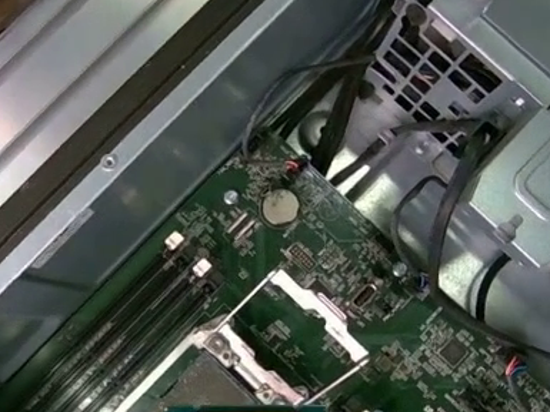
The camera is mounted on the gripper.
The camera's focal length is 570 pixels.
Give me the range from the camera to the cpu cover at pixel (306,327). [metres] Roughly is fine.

0.31 metres

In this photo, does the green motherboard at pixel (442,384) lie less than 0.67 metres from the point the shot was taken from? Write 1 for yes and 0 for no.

1

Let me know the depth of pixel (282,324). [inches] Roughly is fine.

12 inches

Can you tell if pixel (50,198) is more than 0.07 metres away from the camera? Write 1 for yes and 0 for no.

1

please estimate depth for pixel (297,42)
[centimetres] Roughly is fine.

26 centimetres

